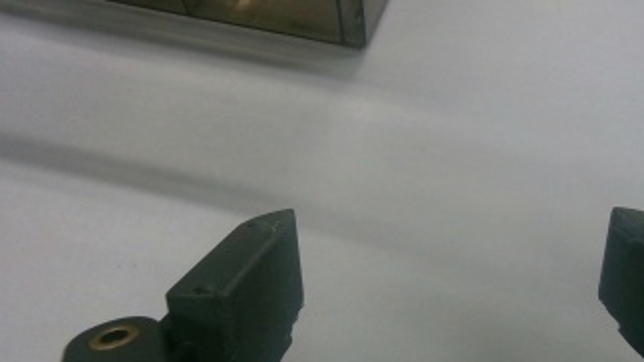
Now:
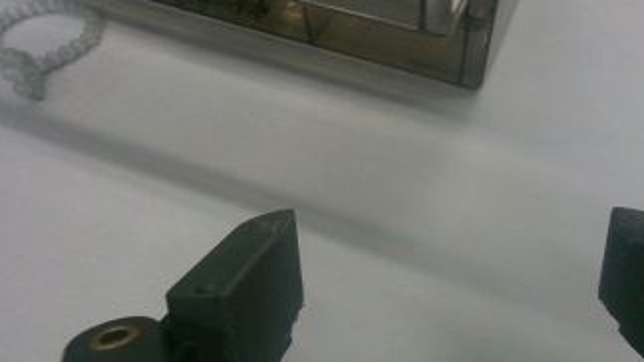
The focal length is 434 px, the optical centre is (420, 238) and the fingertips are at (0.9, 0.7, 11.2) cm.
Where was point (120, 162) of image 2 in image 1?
out of view
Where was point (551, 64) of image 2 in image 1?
[439, 18]
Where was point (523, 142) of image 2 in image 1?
[411, 95]
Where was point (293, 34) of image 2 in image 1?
[169, 7]
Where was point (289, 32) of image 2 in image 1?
[165, 6]
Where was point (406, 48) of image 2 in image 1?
[289, 12]
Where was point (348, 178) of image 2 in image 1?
[234, 147]
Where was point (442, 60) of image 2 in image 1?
[321, 20]
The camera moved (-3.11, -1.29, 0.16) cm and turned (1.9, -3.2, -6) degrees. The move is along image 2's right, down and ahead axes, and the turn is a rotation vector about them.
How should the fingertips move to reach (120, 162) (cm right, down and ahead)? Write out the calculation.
In image 1: out of view, so can't triangulate
Depth ≈ 16.9 cm
Right of the camera = (x - centre x) · depth / focal length = (120 - 420) · 16.9 / 434 = -11.7 cm
Down from the camera = (y - centre y) · depth / focal length = (162 - 238) · 16.9 / 434 = -3.0 cm
Offset = (right, down, depth) - fingertips = (-11.7, -3.0, 16.9) - (0.9, 0.7, 11.2) = (-12.6, -3.7, 5.7) cm
Between the fingers? no
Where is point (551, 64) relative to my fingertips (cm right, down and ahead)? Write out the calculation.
In image 1: (439, 18)
Lens distortion: small
Corrected for the turn = (439, 18) rotated by (-1.9, 3.2, 6) degrees = (485, 39)
Shift in x = 485 - 551 = -66 px
Pixels from centre = 485 - 420 = 65 px
Depth = (focal length · move right - pixels from centre · move ahead) / shift = (434 · (-3.11) - 65 · 0.16) / (-66) = (-1349.74 - 10.4) / (-66) = -1360.14 / (-66) = 20.6 cm
Right of the camera = (x - centre x) · depth / focal length = (551 - 420) · 20.6 / 434 = 6.2 cm
Down from the camera = (y - centre y) · depth / focal length = (64 - 238) · 20.6 / 434 = -8.3 cm
Offset = (right, down, depth) - fingertips = (6.2, -8.3, 20.6) - (0.9, 0.7, 11.2) = (5.3, -9.0, 9.4) cm
Between the fingers? no
